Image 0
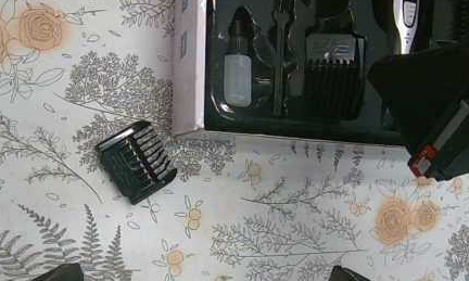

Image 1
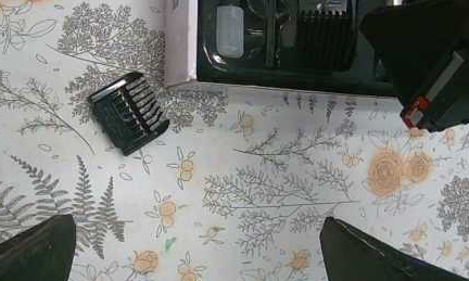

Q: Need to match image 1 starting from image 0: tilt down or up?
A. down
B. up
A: A
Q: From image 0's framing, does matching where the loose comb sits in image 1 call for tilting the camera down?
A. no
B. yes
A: B
